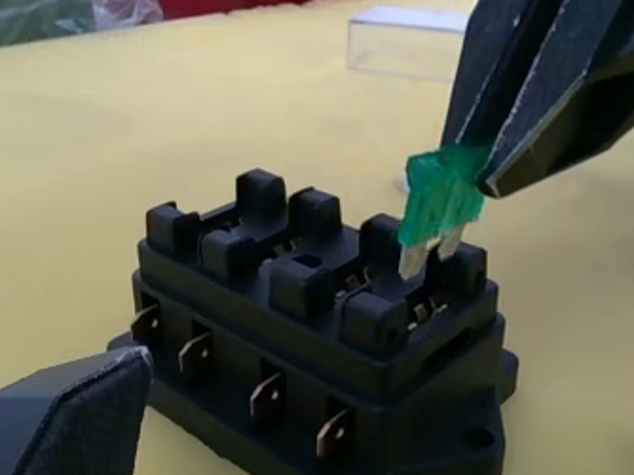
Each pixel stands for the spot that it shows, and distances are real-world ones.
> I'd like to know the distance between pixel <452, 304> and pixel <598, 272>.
About 0.082m, straight-line.
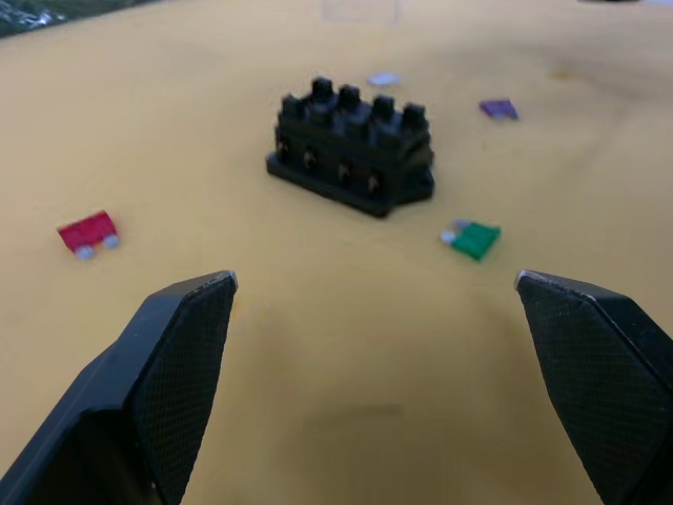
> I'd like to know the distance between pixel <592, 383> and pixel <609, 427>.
About 0.008m, straight-line.
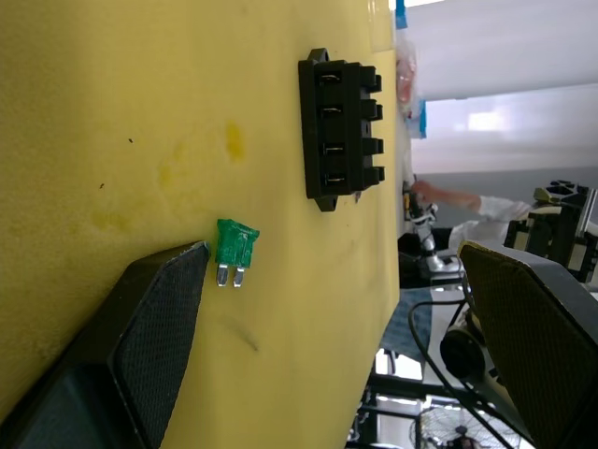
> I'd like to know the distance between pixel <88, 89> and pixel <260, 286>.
About 0.086m, straight-line.
